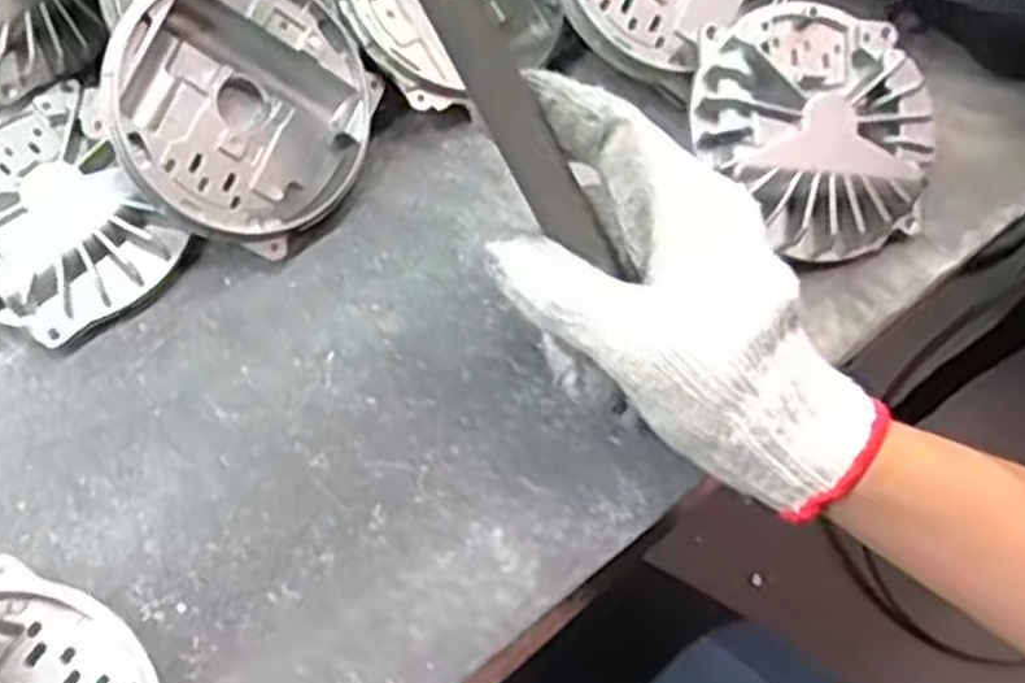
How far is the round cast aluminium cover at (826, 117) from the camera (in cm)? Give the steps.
Opposite edges: (811, 2), (811, 266)
Physical size: about 11.2 cm
Apparent size = 266 - 2 = 264 px
Focal length: about 1020 px
Distance from the camera = focal length * physical size / apparent size = 1020 * 11.2 / 264 = 43.3 cm
